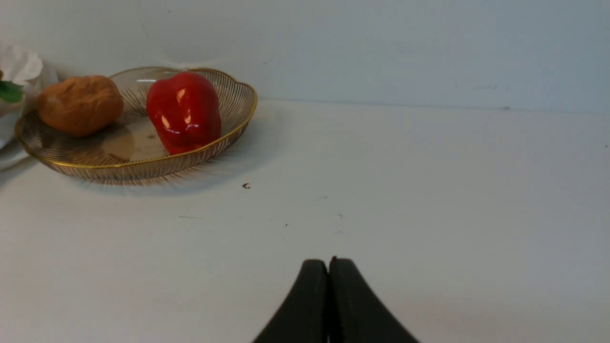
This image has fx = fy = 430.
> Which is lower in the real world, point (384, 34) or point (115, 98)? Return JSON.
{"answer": "point (115, 98)"}
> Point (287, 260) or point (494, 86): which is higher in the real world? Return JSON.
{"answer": "point (494, 86)"}
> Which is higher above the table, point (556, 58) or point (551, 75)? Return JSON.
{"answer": "point (556, 58)"}
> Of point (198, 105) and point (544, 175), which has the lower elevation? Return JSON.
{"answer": "point (544, 175)"}
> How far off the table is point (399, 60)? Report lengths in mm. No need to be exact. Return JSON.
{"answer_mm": 60}
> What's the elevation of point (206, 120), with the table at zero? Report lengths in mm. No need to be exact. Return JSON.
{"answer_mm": 45}
